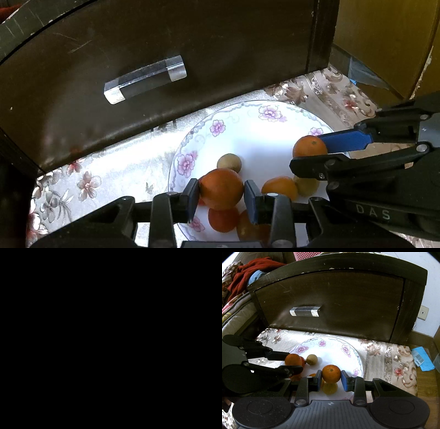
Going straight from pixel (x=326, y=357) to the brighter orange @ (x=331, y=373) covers 4.1 inches.
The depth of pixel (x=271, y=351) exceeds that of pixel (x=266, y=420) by 4.9 inches.
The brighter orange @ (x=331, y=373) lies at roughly 5.2 inches from the camera.
